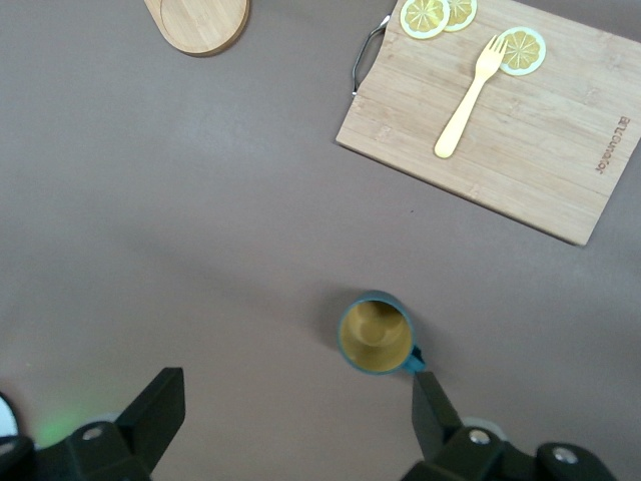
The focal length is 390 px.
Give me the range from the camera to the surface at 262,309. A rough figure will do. 53 cm
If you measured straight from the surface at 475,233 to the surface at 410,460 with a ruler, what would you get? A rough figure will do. 30 cm
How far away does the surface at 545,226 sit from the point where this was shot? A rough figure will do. 46 cm
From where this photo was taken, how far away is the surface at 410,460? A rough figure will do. 50 cm
